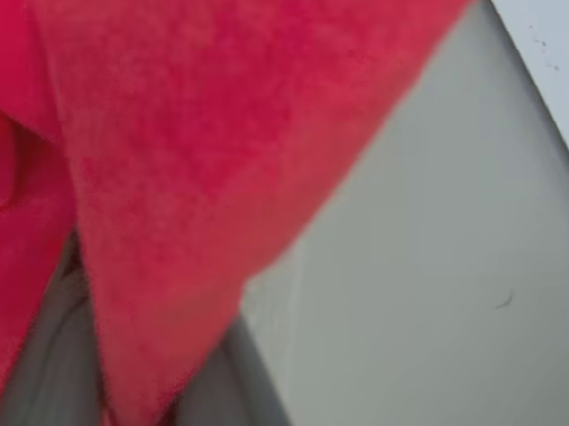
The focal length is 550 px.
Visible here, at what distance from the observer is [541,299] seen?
869 millimetres

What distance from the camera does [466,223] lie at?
2.564 feet

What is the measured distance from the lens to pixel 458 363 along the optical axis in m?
0.792

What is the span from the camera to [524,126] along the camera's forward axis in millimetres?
821

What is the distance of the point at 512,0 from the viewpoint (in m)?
0.744

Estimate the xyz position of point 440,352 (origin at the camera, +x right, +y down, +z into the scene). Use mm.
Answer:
(184, 170, 772)

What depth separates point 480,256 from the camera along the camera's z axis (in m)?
0.801

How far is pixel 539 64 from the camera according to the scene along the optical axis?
2.575 ft

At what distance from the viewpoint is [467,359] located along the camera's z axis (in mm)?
801

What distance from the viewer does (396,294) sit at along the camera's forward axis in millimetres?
724

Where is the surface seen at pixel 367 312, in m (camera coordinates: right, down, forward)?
(0.090, 0.113, 0.700)
